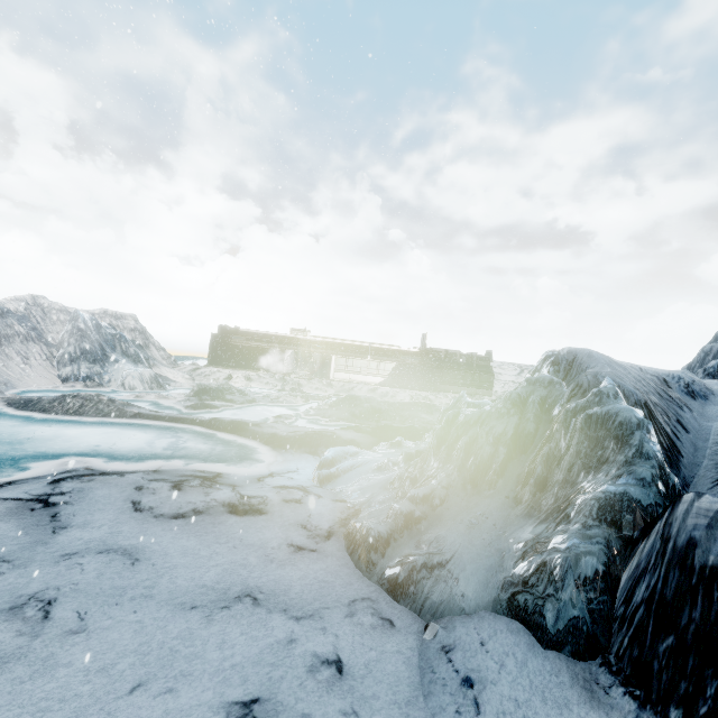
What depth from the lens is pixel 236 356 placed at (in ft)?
133

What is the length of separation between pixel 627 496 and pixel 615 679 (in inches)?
85.5

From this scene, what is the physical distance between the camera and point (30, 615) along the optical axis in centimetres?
504

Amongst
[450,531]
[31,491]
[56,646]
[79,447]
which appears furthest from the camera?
[79,447]

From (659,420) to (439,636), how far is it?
6.31 m

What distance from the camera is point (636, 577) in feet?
14.8

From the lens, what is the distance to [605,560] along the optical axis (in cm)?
487

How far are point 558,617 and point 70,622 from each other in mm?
6768

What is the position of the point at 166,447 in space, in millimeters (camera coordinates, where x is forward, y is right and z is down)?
(14797, -7930, 3630)

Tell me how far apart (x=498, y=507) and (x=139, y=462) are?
11543 mm

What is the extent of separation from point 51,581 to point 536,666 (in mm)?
7376

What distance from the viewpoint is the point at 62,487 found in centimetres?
905

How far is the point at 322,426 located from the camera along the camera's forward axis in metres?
21.5

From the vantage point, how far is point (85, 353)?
26281mm

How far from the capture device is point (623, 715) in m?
3.99

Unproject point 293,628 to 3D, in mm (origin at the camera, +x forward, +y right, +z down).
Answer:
(5461, -998, 4104)

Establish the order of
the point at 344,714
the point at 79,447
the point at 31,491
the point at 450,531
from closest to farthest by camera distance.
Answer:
the point at 344,714, the point at 450,531, the point at 31,491, the point at 79,447

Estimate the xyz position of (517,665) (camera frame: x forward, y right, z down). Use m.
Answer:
(4.68, 2.07, 4.00)

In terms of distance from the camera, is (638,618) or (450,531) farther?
(450,531)

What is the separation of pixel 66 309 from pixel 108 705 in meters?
34.9

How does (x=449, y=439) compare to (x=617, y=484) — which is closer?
(x=617, y=484)

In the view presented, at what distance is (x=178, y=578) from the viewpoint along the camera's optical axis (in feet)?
20.9
